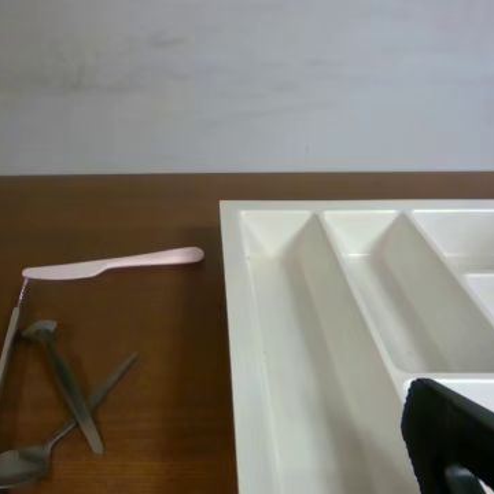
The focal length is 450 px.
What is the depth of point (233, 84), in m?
0.57
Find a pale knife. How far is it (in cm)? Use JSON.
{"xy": [111, 265], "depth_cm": 43.1}
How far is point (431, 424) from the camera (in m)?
0.09
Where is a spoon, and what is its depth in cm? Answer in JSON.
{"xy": [24, 464], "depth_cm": 26.1}
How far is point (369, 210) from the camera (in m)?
0.42
